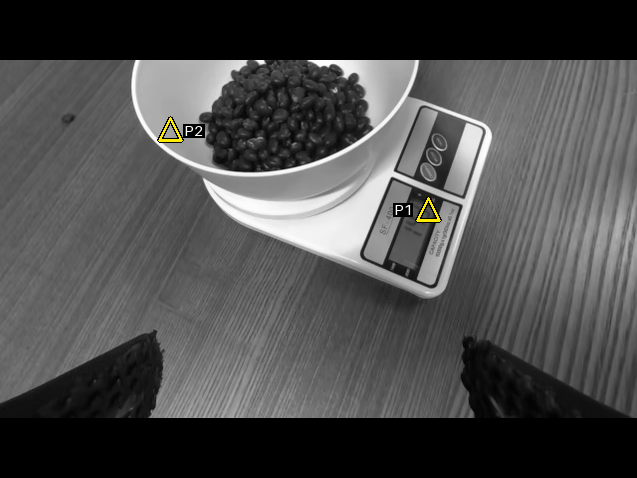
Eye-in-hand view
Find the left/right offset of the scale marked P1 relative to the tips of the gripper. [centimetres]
Right 8.0 cm
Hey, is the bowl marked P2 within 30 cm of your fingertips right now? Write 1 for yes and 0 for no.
1
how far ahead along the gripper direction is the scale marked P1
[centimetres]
15.0 cm
